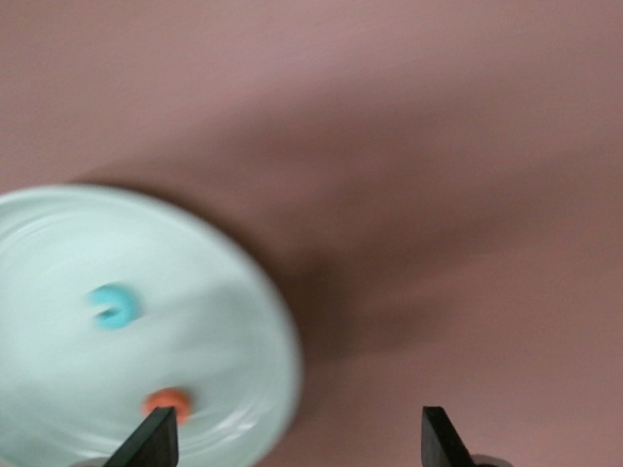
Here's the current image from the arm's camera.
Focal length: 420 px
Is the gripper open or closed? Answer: It is open.
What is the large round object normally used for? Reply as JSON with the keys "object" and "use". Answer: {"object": "plate", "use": "holding or serving food"}
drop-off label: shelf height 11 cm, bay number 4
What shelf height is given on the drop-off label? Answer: 11 cm
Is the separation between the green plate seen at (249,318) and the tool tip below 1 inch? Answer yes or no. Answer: no
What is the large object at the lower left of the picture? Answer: It is a pale blue-green plate with small items on it.
